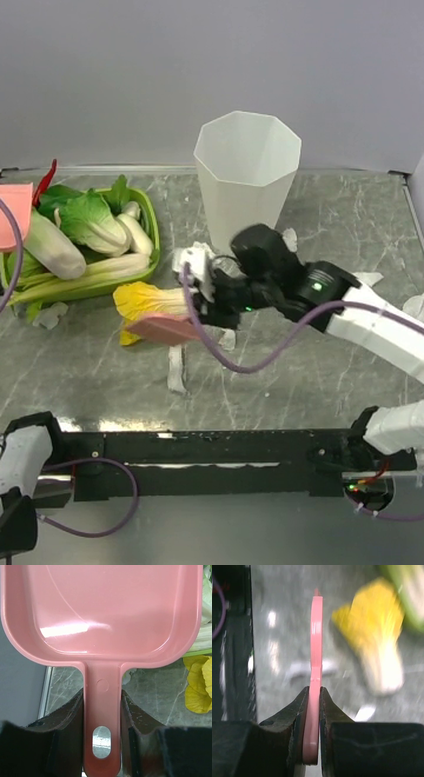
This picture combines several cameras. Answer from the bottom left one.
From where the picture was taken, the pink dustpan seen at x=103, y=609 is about 5.6 inches away.
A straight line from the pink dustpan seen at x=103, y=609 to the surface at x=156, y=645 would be 2.1 inches long.
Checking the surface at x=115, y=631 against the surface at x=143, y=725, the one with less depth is the surface at x=143, y=725.
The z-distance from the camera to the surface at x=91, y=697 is 4.9 inches.
